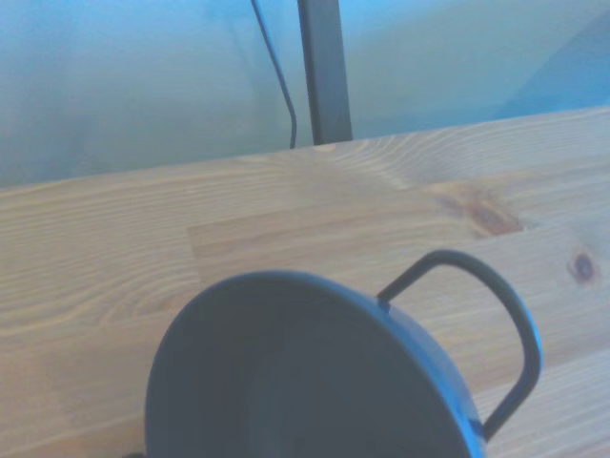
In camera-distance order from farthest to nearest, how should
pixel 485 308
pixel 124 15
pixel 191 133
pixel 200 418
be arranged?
pixel 191 133, pixel 124 15, pixel 485 308, pixel 200 418

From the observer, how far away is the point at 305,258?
327mm

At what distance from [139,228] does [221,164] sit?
65mm

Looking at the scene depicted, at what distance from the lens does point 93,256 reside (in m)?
0.303

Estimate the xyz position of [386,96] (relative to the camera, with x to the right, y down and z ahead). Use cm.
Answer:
(11.4, -18.5, 80.3)

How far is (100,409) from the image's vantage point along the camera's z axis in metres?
0.263

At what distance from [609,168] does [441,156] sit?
0.125 meters

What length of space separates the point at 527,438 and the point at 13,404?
0.792 feet

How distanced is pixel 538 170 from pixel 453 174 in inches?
2.49

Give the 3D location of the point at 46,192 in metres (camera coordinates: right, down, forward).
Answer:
(-0.138, -0.021, 0.317)

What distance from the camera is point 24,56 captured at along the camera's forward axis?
58.7 centimetres

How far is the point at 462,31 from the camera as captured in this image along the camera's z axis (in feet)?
2.504

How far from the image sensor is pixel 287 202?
34.6 cm

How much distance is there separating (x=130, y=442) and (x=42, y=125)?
0.496 metres

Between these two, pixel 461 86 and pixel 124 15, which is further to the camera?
pixel 461 86

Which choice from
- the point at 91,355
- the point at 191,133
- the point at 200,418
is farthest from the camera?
the point at 191,133

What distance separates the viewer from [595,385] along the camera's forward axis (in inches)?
12.48

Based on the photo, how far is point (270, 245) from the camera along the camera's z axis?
0.327 m

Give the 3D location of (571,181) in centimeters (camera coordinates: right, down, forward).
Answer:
(18.1, -3.4, 40.0)

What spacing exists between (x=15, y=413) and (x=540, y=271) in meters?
0.288

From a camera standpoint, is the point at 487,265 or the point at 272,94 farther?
the point at 272,94

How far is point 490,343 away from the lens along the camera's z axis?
319 millimetres

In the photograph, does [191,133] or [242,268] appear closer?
[242,268]
